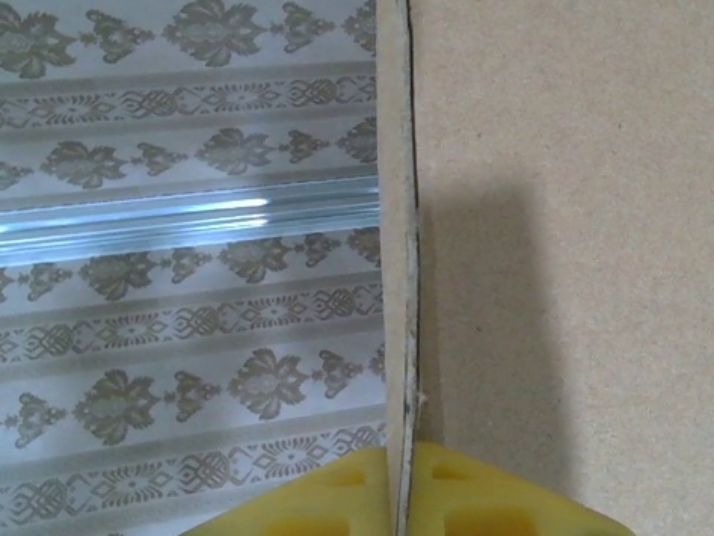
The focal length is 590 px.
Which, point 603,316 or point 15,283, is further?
point 15,283

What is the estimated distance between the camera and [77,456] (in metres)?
0.525

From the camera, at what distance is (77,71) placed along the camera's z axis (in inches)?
17.97

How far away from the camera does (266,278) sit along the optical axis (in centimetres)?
61.2

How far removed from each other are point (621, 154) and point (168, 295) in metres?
0.519

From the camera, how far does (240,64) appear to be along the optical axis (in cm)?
47.5

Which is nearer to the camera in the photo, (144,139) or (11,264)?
(144,139)

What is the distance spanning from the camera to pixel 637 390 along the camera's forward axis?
14.2cm

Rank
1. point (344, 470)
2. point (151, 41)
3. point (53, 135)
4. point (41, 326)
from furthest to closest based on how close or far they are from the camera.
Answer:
point (41, 326), point (53, 135), point (151, 41), point (344, 470)

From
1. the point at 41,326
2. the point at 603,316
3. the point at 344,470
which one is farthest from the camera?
the point at 41,326

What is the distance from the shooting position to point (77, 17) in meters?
0.414

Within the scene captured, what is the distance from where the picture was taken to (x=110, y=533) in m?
0.500

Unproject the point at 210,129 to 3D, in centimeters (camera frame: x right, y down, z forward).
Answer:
(-13.1, -12.5, 53.5)

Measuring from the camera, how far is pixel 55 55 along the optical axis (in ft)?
1.442

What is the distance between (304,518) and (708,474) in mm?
118

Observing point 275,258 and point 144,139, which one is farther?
point 275,258

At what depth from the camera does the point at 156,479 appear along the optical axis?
520mm

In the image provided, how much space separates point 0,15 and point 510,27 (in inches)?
15.59

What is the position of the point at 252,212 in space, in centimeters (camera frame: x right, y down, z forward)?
(-10.8, -5.8, 62.1)

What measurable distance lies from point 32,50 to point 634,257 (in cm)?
44.6

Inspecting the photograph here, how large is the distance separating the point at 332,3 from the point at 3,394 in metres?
0.444

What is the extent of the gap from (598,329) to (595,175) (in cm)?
3.9

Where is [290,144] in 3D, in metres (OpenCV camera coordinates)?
(-0.064, -0.120, 0.572)
